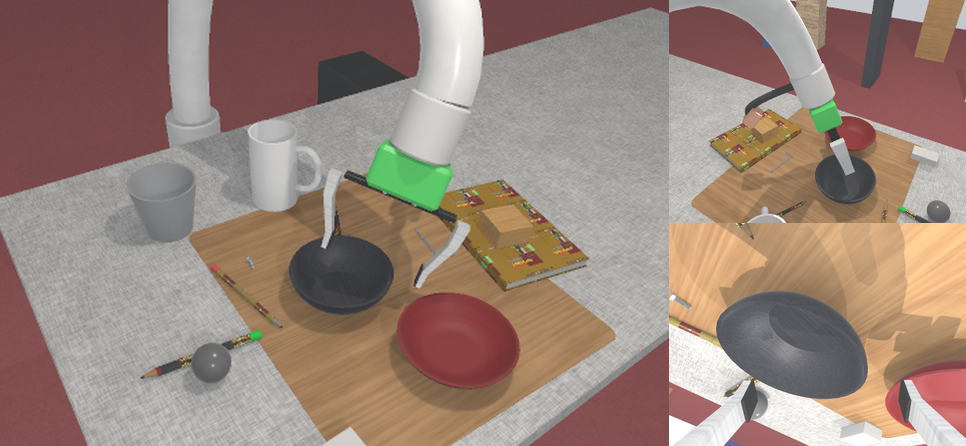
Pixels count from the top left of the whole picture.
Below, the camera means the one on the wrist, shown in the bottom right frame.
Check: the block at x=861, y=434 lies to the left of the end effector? No.
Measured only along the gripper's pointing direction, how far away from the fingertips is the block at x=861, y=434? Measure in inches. 4.0 inches.
